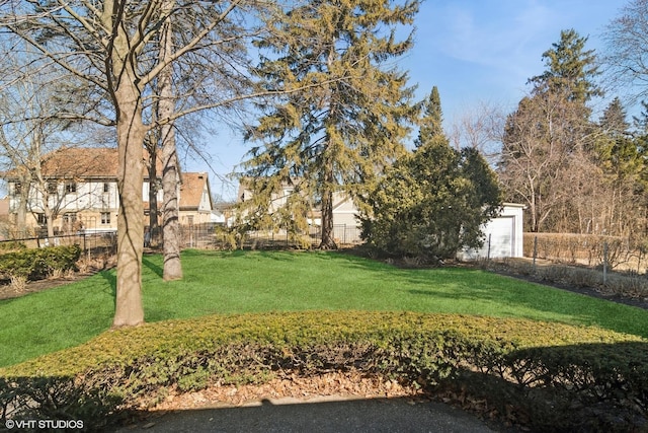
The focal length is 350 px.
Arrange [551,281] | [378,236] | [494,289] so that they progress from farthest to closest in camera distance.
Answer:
[378,236] > [551,281] > [494,289]

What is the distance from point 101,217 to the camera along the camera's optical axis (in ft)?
108

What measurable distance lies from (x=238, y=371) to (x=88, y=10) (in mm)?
5412

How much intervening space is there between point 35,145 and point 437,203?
57.2 ft

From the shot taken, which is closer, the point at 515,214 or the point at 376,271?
the point at 376,271

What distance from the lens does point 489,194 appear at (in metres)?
14.7

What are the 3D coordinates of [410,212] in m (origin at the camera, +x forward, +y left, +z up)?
(15.34, -3.79, 0.18)

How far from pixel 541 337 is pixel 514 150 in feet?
85.8

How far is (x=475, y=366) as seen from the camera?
3.26 metres

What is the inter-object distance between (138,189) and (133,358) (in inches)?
96.3

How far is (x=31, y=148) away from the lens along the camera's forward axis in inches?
625

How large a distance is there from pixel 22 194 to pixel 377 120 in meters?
18.7

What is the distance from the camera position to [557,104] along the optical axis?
24609 millimetres

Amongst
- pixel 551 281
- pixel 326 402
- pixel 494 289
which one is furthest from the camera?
pixel 551 281

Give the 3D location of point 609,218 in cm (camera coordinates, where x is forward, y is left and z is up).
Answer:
(1947, -1581, -11)

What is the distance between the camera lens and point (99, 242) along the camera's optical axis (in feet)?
55.1

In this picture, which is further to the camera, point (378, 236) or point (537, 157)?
point (537, 157)

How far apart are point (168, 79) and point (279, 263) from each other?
298 inches

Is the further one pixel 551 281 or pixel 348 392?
pixel 551 281

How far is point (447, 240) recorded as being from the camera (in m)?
14.5

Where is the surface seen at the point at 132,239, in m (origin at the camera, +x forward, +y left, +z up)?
(4.66, 2.55, -0.31)

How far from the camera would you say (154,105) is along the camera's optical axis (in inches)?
417

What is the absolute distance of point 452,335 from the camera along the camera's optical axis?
336cm
